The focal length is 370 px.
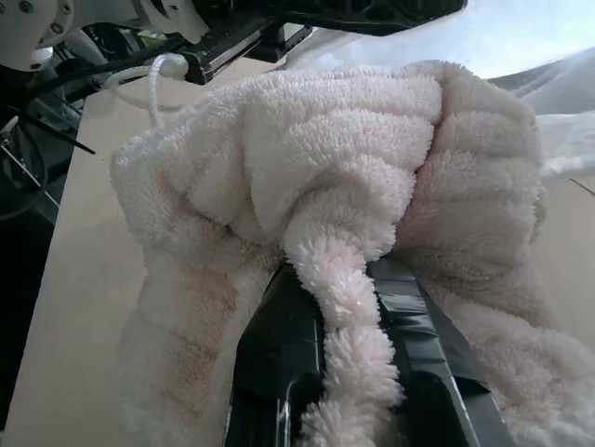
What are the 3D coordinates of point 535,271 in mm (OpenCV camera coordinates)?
(54, 11, 82)

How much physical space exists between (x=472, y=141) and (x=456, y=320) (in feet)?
0.134

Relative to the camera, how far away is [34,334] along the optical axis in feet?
0.814

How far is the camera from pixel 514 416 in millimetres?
69

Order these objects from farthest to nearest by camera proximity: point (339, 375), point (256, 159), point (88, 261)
point (88, 261), point (256, 159), point (339, 375)

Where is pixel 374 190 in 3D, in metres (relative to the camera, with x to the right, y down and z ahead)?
(0.015, -0.006, 0.070)

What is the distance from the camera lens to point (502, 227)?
0.077 meters

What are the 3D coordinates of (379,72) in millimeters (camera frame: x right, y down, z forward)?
(19, -34, 83)

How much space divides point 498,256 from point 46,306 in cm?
29.5

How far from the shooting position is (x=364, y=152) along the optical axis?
0.234 ft

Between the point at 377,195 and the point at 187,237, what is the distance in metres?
0.045

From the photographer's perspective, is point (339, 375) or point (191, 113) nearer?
point (339, 375)

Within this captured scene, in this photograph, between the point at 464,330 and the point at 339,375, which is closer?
the point at 339,375

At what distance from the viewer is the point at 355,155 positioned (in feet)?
0.232

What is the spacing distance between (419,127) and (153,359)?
3.29 inches

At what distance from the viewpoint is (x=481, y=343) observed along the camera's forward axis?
8.0cm

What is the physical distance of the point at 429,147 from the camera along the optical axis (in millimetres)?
82

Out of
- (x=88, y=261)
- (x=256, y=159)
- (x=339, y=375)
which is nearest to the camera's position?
(x=339, y=375)

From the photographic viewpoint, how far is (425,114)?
8.0 cm

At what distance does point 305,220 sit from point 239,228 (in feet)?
0.079

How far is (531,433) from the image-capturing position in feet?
0.216

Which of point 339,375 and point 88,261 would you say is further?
point 88,261
